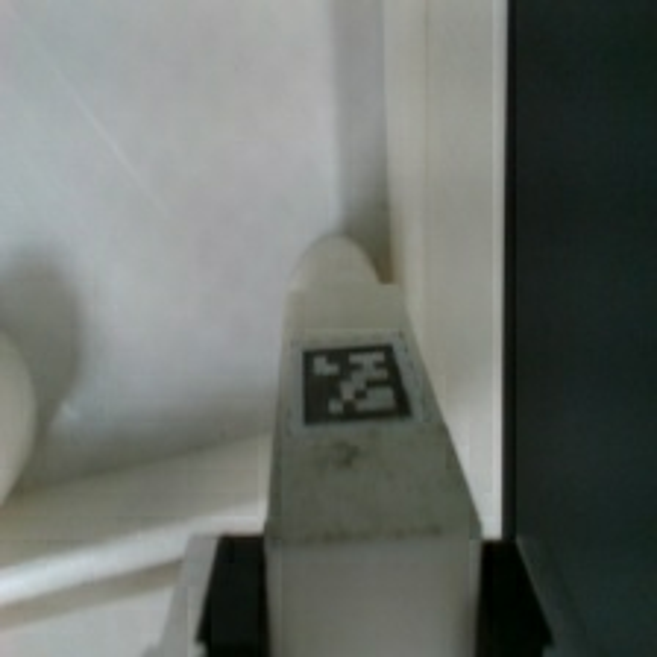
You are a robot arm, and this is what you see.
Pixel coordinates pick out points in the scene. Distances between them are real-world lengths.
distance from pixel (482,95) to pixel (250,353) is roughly 9 cm
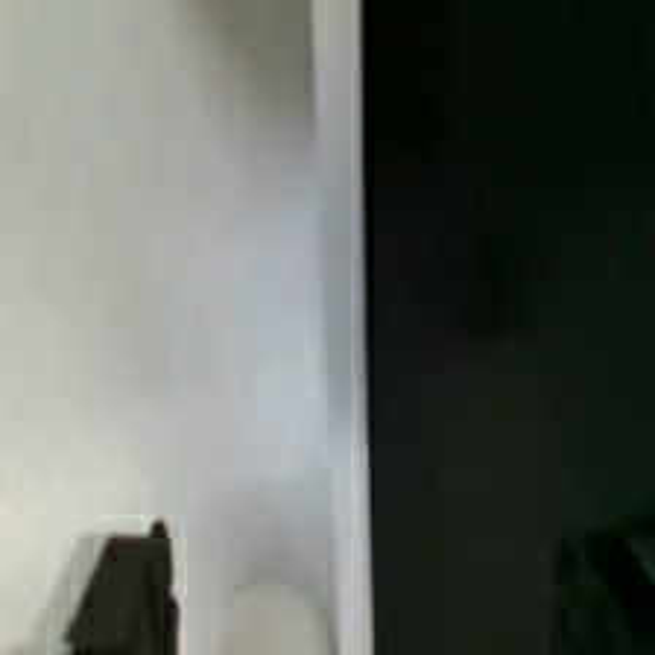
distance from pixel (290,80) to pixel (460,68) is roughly 3 cm
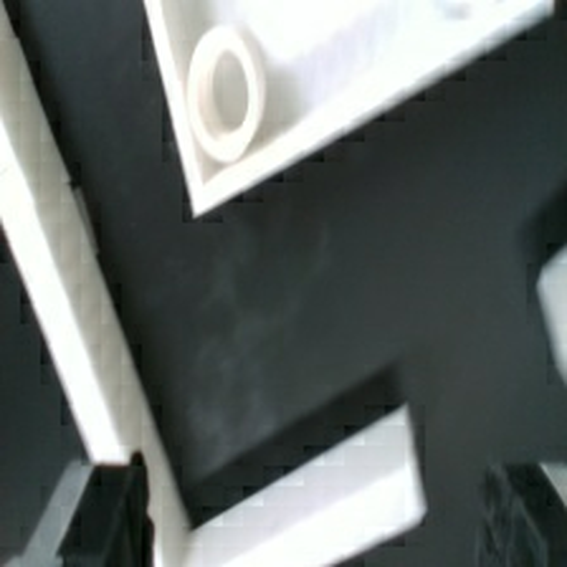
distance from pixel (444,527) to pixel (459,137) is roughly 14 cm
